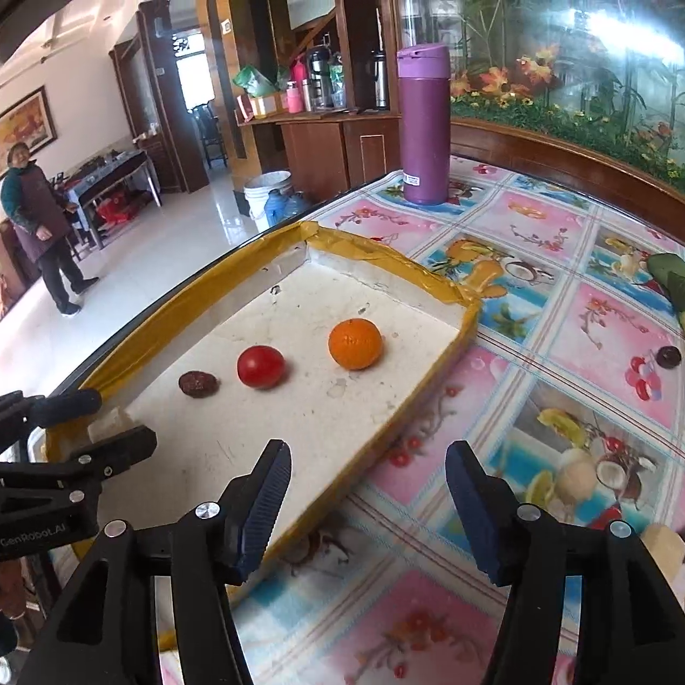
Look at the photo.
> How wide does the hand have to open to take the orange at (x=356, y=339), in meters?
0.035 meters
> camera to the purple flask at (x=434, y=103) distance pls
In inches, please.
11.7 inches
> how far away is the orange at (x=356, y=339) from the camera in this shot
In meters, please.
0.212 meters
